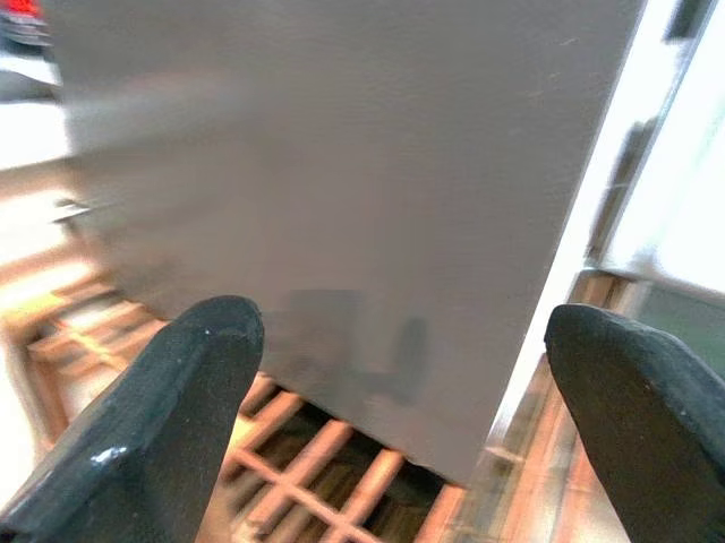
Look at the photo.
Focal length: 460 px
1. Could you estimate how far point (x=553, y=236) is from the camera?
21.0 cm
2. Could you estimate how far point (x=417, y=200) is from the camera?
24.0 cm
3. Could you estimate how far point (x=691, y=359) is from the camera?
6.9 cm
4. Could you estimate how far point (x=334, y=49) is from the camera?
23.2 cm
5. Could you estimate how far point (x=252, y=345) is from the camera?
9.2 cm
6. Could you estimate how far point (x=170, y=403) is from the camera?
6.2 cm
